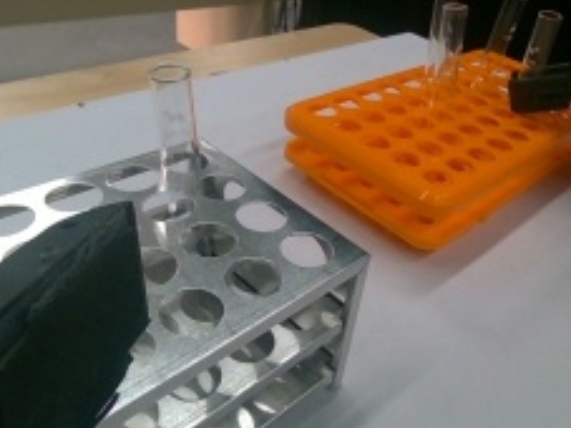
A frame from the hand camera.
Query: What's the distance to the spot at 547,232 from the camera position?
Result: Approx. 33.6 cm.
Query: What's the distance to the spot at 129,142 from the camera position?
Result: Approx. 38.0 cm.
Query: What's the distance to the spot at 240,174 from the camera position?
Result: Approx. 22.6 cm.
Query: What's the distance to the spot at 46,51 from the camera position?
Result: Approx. 217.1 cm.
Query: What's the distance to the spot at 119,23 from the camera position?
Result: Approx. 246.3 cm.
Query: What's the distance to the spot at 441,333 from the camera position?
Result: Approx. 26.1 cm.
